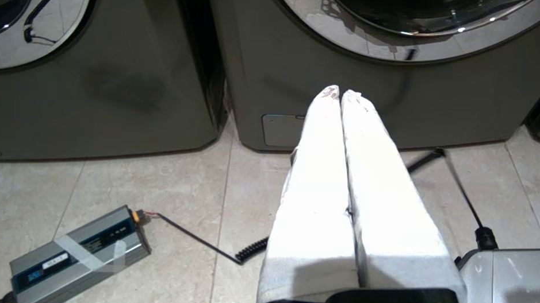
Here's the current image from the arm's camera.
(1) How much jaw opening does the grey power box seen at (91, 252) require? A rough figure will do. Reply in plain English.
Solution: Close to 0.11 meters.
(2) If you stretched a string from the sticker seen at (61, 258) straight to the washer seen at (81, 74), how long would it be? A rough figure will do. Reply in plain English.
Solution: About 0.33 meters.
(3) Estimate how far from the lens the grey power box seen at (91, 252) is. A rough figure will do. Reply in plain English.
Solution: Close to 0.68 meters.
